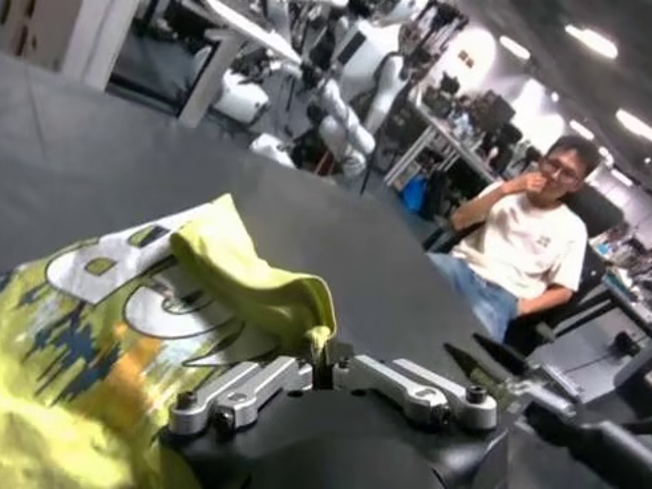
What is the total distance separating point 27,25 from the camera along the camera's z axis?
47.53 inches

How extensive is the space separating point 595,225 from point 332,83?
1.130 metres

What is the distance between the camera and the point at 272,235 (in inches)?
20.42

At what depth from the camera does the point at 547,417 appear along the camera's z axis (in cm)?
36.8

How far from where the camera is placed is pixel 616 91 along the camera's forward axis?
533.5 cm

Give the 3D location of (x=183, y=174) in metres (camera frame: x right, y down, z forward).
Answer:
(-0.162, -0.079, 0.486)

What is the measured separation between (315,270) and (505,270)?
1.216 meters

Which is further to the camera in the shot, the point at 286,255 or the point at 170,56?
the point at 170,56

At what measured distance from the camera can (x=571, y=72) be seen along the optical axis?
550.7 centimetres

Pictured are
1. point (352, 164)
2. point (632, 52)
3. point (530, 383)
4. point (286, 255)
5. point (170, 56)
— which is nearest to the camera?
point (530, 383)

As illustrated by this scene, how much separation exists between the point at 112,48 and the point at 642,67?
586.5cm

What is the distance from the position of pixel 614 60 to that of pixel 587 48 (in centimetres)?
32.1

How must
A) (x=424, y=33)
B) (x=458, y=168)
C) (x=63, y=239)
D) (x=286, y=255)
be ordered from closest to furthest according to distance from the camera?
(x=63, y=239), (x=286, y=255), (x=424, y=33), (x=458, y=168)

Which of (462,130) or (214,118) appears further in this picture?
(462,130)

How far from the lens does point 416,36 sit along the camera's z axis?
259.0 cm

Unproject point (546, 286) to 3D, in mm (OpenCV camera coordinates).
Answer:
(767, 146, 1563)

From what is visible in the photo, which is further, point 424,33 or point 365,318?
point 424,33

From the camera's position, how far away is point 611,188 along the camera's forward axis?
5.277m

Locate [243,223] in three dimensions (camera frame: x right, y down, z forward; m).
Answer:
(-0.095, -0.023, 0.495)

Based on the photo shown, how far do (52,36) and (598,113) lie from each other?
6.147 meters

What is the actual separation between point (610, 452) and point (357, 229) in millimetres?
437

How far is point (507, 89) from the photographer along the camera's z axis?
552.5 cm

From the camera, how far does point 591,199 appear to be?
1.674m
